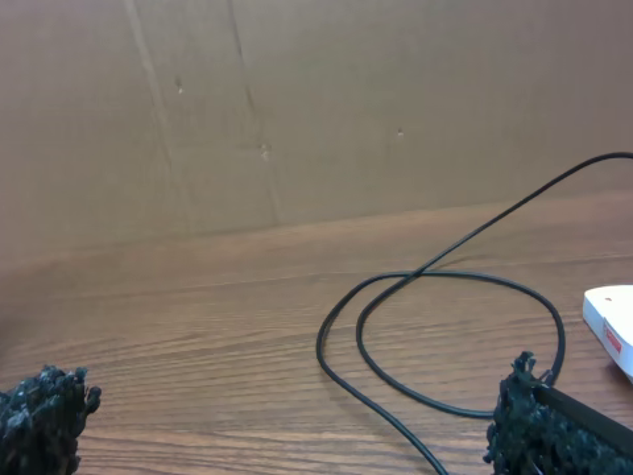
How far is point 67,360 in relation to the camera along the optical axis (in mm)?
438

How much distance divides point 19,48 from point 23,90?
0.199 feet

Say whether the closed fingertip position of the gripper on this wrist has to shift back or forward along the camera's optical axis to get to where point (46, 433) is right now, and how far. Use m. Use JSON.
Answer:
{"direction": "back", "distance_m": 0.017}

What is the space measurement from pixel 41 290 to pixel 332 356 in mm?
475

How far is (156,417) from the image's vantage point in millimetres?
347

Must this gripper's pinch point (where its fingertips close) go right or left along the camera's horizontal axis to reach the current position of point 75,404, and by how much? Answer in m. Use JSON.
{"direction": "left", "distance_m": 0.046}

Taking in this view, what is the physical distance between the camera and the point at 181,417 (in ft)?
1.126

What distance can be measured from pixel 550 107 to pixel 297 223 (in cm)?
37.0

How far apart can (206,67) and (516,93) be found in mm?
408

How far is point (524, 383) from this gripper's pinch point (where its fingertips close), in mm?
48

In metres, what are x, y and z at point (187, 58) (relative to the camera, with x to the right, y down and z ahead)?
(-0.178, -0.246, 0.579)

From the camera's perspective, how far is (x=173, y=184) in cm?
66.1

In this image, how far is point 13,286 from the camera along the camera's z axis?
636mm

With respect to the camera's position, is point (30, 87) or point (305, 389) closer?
point (305, 389)

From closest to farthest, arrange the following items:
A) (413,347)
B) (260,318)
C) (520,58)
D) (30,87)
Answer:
(413,347) → (260,318) → (520,58) → (30,87)

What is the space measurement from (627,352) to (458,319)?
135 millimetres

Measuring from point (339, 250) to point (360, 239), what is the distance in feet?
0.118

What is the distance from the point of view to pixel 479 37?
20.71 inches

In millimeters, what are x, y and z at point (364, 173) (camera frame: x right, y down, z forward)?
(68, -91, 616)

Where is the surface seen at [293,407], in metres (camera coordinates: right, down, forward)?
(-0.018, 0.133, 0.335)

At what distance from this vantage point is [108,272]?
0.619 meters

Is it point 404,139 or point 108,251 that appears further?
point 108,251

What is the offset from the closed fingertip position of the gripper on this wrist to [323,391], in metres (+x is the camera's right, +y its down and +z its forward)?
(0.011, 0.089, 0.251)

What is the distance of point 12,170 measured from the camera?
2.259ft

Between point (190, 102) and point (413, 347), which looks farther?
point (190, 102)

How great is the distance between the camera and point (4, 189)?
70.5cm

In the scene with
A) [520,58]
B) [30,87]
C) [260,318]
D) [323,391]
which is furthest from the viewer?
[30,87]
